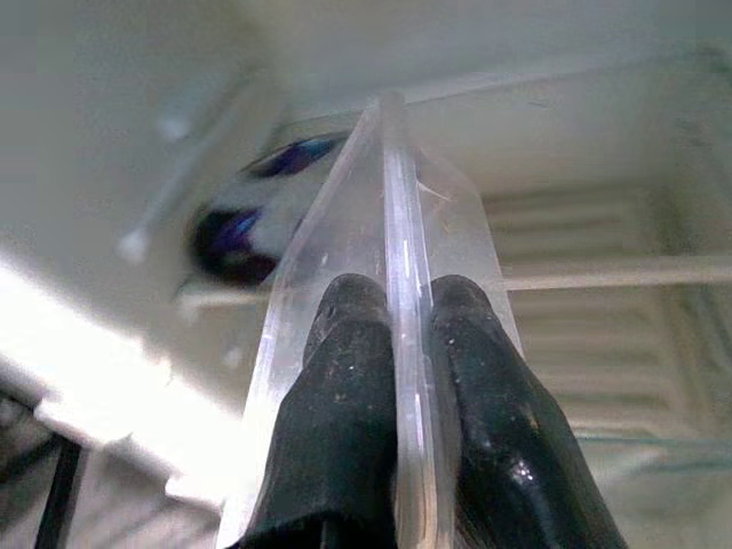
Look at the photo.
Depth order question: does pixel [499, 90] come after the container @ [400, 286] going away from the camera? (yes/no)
yes

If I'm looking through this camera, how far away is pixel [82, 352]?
Approximately 245 mm.

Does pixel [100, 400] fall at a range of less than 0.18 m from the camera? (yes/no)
no

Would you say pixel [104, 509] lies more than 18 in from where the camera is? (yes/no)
yes

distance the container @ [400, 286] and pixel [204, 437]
Roughly 299 mm.

